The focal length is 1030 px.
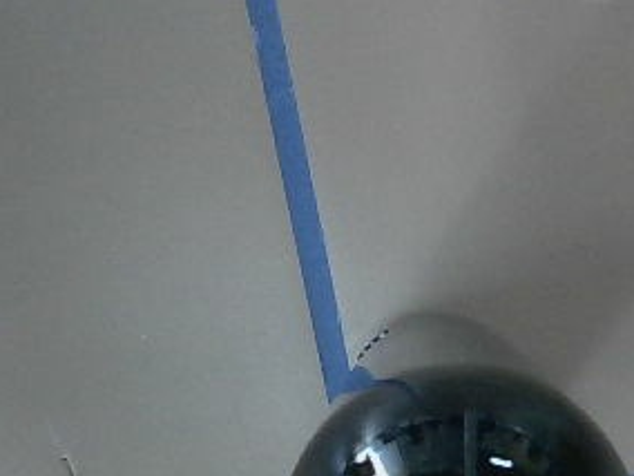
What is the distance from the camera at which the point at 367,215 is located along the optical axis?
0.36 meters

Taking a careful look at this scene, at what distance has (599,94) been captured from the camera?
0.34 metres

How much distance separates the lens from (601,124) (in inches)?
13.55

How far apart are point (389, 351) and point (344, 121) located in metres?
0.09

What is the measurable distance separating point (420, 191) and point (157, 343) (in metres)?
0.11

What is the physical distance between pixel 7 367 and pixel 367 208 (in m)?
0.14

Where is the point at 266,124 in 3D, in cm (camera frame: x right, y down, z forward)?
(-1.7, -3.9, 36.1)

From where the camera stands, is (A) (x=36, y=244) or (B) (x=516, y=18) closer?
(B) (x=516, y=18)

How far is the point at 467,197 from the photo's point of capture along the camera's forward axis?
352mm

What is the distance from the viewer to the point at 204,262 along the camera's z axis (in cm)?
36.6

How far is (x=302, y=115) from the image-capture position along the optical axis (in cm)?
35.9

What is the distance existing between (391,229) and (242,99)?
0.222ft

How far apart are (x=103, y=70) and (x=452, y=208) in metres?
0.13

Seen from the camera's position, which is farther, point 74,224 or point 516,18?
point 74,224

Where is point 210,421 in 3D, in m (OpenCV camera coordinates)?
(-0.038, 0.065, 0.368)

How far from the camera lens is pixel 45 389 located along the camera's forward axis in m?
0.38

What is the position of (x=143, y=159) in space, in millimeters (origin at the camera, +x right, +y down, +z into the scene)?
(-60, -27, 368)

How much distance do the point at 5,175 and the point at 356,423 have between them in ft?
0.71

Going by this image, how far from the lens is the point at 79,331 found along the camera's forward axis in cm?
37.4

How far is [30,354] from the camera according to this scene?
1.236ft
